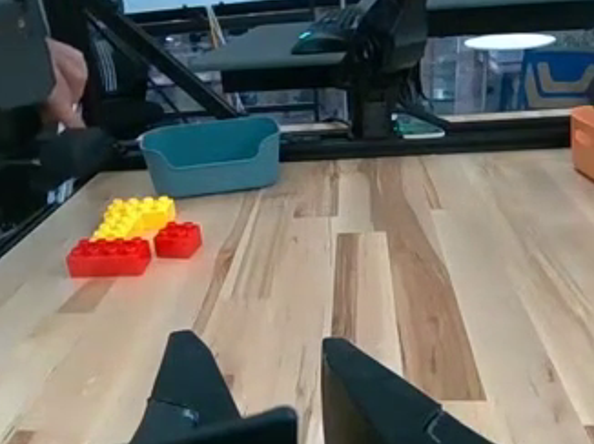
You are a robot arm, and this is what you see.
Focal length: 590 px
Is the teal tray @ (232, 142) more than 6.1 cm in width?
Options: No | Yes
Yes
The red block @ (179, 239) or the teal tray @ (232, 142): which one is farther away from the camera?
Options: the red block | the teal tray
the teal tray
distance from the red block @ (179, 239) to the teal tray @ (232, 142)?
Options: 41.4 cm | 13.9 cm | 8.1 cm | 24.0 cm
24.0 cm
